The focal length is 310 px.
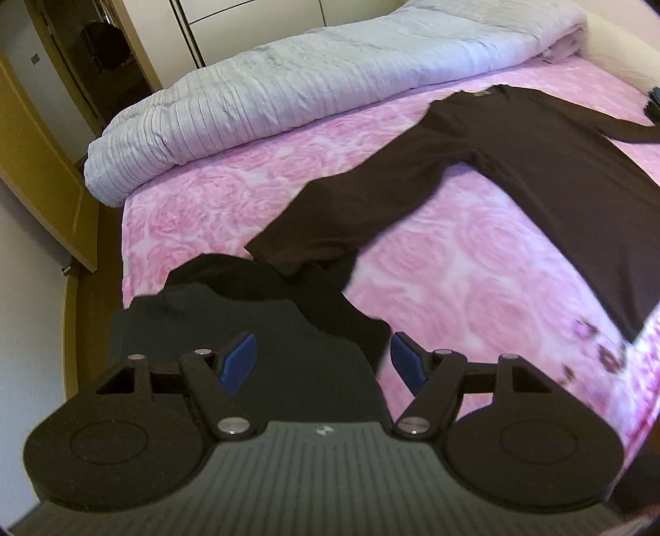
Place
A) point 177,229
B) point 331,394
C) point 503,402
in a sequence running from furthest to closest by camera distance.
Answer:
point 177,229
point 331,394
point 503,402

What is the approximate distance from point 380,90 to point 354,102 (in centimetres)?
7.9

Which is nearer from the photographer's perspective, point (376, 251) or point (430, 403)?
point (430, 403)

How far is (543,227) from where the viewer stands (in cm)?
40.6

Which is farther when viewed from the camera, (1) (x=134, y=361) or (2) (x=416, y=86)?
(2) (x=416, y=86)

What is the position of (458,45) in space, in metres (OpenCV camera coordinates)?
(0.383, -0.663, 0.654)

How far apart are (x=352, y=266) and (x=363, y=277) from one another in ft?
0.08

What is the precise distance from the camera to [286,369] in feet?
1.18

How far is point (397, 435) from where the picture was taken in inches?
2.47

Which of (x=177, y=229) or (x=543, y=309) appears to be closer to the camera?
(x=543, y=309)

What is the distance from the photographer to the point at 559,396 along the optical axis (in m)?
0.06

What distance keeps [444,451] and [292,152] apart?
2.150 ft

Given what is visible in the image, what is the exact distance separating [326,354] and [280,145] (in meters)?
0.49

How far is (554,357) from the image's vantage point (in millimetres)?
300

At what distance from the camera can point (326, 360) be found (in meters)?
0.36

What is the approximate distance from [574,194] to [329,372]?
536 millimetres

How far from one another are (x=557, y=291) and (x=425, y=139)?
40.2 centimetres

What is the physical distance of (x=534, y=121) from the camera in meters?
0.55

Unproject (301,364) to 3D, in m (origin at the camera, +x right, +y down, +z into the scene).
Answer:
(-0.031, 0.111, 0.361)

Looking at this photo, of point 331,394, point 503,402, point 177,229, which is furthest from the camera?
point 177,229

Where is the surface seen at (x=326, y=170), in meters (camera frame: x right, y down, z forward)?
(-0.001, -0.200, 0.577)

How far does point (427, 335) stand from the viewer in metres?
0.36

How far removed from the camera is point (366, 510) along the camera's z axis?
0.04 metres
